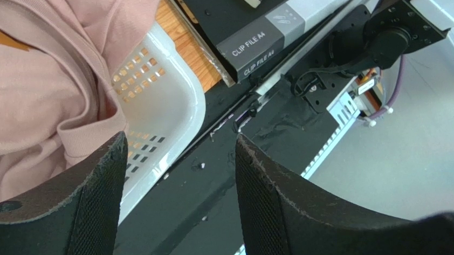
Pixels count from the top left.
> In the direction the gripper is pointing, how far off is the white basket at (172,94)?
0.108 metres
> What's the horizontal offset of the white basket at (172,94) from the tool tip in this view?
left: 0.008 metres
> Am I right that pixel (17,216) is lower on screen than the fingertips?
yes
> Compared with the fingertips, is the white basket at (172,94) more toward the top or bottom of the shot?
top
